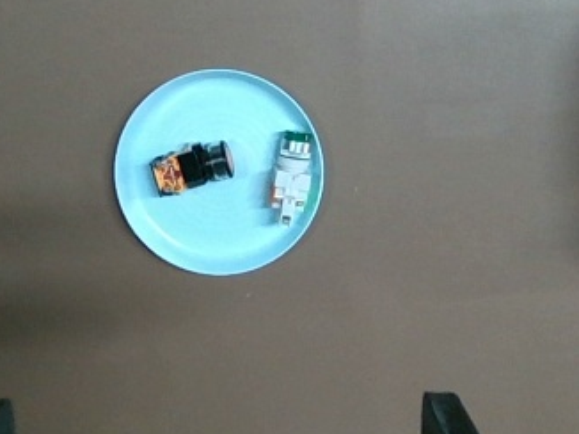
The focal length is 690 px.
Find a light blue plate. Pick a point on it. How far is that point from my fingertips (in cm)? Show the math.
Where the fingertips would meet: at (224, 410), depth ≈ 16.4 cm
Light blue plate: at (215, 230), depth ≈ 62.9 cm
Ahead = object depth − fingertip depth = 62.9 − 16.4 = 46.5 cm
Right of the fingertips ≈ -3.7 cm
Down from the fingertips ≈ 1.1 cm
Distance = √(ahead² + right² + down²) = √(46.5² + (-3.7)² + 1.1²) = 46.7 cm
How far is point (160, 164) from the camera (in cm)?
59.5
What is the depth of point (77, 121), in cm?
61.7
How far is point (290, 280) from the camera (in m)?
0.641
